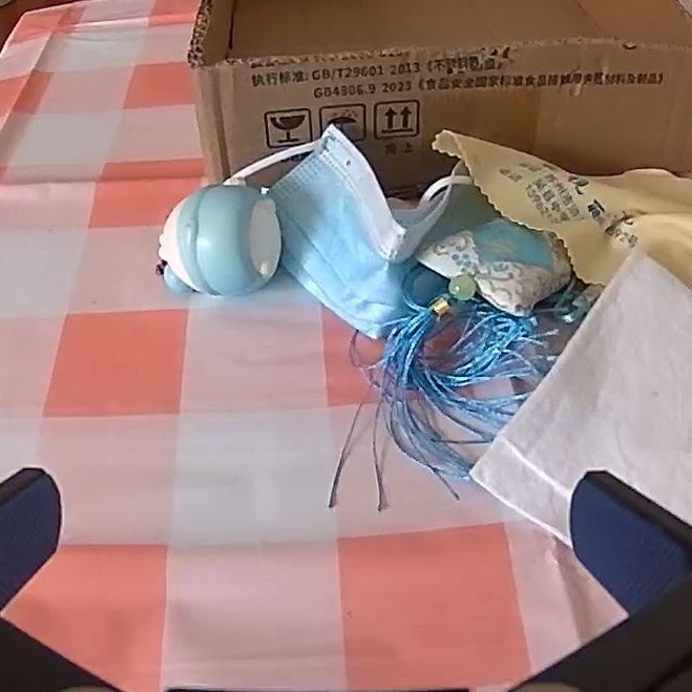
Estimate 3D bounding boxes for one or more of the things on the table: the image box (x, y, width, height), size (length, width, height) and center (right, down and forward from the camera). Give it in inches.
1. blue and white ball: [160, 184, 121, 112]; [1.9, 1.1, 1.7]; [-2.0, -1.5, 12.3] in
2. blue face mask: [270, 126, 198, 212]; [3.3, 1.9, 2.0]; [0.1, -1.8, 12.3] in

